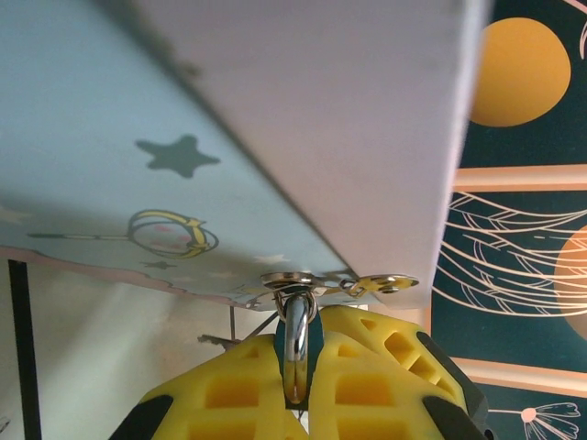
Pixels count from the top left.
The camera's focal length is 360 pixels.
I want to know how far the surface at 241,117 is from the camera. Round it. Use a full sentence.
Relative to the camera, the surface at 241,117 sits at a depth of 0.04 m.

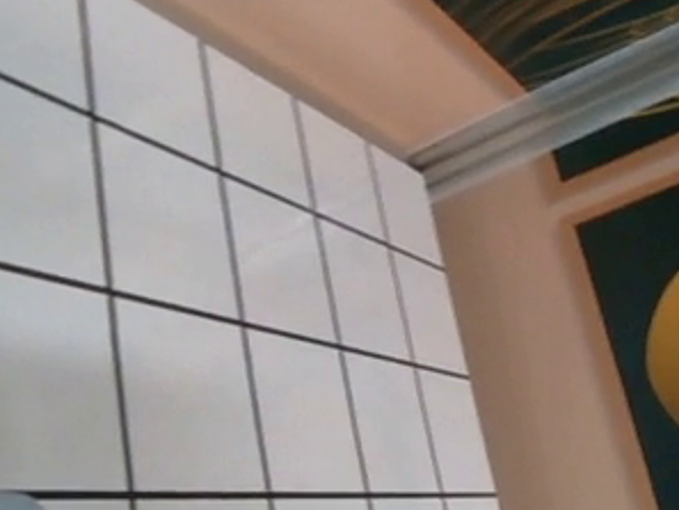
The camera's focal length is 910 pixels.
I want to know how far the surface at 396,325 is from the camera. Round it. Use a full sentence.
Relative to the camera, the surface at 396,325 sits at a depth of 0.69 m.

